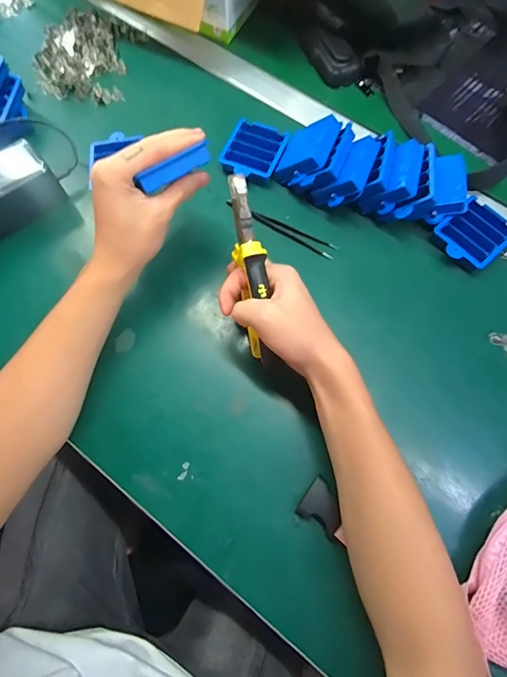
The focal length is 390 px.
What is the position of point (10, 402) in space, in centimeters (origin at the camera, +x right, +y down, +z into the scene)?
(-19.5, 5.1, 31.3)

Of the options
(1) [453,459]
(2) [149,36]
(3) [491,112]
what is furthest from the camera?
(2) [149,36]

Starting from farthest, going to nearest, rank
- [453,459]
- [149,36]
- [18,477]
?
[149,36] > [453,459] > [18,477]

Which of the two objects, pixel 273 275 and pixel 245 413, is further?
pixel 245 413

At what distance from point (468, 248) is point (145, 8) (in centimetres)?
48.4

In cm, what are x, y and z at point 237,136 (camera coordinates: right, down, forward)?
(-1.9, -23.9, 46.2)

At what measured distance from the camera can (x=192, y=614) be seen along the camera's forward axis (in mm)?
465

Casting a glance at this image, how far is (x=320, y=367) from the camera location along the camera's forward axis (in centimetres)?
30.8

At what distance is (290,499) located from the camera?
1.145 ft

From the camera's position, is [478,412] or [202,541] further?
[478,412]

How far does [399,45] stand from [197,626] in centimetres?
76.3

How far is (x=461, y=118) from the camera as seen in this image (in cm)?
48.4

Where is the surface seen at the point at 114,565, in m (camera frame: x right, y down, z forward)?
(-0.175, 0.287, 0.491)

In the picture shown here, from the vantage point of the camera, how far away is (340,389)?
1.008ft

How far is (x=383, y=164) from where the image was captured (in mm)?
401

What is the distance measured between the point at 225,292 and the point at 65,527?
341 mm

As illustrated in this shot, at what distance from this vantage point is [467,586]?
0.302 m

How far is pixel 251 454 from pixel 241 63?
50.1 cm

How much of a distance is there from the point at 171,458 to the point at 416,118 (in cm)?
49.1

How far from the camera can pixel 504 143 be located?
465 mm

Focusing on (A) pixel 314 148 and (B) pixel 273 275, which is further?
(A) pixel 314 148

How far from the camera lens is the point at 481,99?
49.0cm

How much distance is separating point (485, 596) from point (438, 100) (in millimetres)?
536
